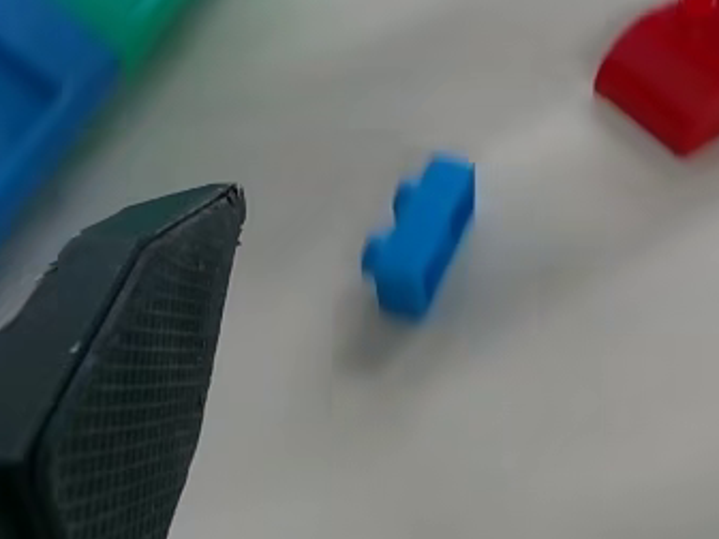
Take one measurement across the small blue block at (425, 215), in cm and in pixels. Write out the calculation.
Physical size ≈ 3.4 cm
Endpoints: (383, 308), (453, 156)
Size in the image = √((453 − 383)² + (308 − 156)²) = 167 px
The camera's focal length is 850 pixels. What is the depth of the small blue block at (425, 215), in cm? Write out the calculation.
Depth = focal length × physical size / size in the image = 850 × 3.4 / 167 = 17.3 cm
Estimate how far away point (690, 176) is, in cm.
19.9
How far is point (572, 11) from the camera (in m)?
0.24
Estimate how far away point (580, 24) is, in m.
0.24
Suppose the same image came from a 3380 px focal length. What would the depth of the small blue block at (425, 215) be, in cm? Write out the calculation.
Depth = focal length × physical size / size in the image = 3380 × 3.4 / 167 = 68.8 cm
